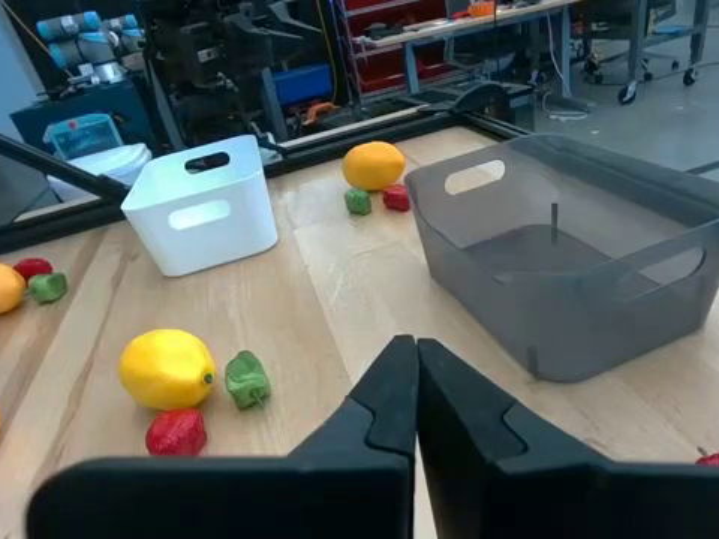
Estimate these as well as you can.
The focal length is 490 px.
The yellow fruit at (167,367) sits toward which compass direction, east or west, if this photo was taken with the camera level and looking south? east
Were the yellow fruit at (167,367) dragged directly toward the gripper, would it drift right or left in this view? right
